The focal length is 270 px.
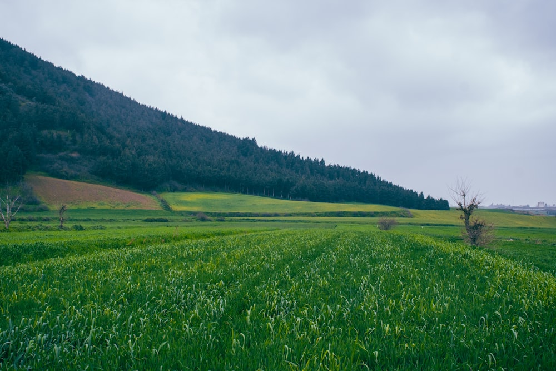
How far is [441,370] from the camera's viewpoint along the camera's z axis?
3.14m

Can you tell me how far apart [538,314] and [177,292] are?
24.2 ft

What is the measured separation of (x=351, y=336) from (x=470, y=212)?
1211 inches

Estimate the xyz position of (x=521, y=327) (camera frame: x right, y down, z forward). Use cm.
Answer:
(397, 232, 436)

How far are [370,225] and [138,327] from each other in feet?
212

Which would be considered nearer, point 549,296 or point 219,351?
point 219,351

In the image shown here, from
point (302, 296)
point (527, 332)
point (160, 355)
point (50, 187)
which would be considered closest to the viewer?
point (160, 355)

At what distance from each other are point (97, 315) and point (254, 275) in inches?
166

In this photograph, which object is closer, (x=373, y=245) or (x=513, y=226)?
(x=373, y=245)

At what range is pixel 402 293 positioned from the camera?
6.18m

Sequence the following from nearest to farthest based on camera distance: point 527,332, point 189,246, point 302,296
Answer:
point 527,332
point 302,296
point 189,246

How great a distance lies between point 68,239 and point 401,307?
25893 millimetres

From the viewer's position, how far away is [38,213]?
60.8 m

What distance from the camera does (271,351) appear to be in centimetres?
346

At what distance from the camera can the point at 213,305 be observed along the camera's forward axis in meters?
5.24

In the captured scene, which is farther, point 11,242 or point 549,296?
point 11,242

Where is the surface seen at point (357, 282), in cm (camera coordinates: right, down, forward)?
(217, 265, 732)

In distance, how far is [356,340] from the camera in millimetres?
3756

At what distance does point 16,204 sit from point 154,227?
45087 millimetres

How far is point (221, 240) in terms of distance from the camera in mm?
21328

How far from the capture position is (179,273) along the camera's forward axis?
8031 millimetres

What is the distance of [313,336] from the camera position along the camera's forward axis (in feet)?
13.2

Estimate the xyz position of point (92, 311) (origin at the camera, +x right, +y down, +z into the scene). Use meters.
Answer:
(-3.31, 2.25, 4.77)
